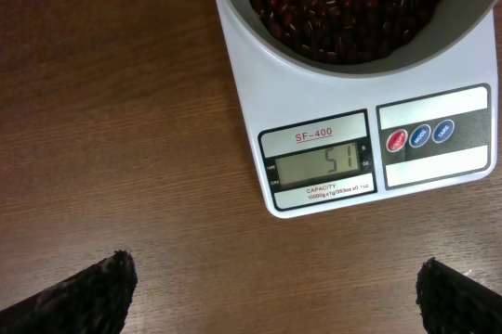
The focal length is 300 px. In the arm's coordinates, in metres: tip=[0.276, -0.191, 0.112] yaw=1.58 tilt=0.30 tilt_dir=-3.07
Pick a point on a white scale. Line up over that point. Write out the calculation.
White scale: at (357, 139)
Where the gripper would land: (284, 195)
Gap right in the picture ≈ 0.045 m
Gap up in the picture ≈ 0.038 m
Picture right, in the arm's axes = (cos(yaw), sin(yaw)) = (cos(1.58), sin(1.58)) = (-0.009, 1.000)
Picture up, in the arm's axes = (-sin(yaw), cos(yaw)) = (-1.000, -0.009)
Move = gap right × picture right + gap up × picture up = 0.045 × (-0.009, 1.000) + 0.038 × (-1.000, -0.009) = (-0.038, 0.045) m
Goal = tip + move = (0.276, -0.191) + (-0.038, 0.045) = (0.238, -0.146) m
Length of the move = √((-0.038)² + 0.045²) = 0.059 m
Already lined up (within 0.02 m)? 0.059 ≥ 0.02, so no
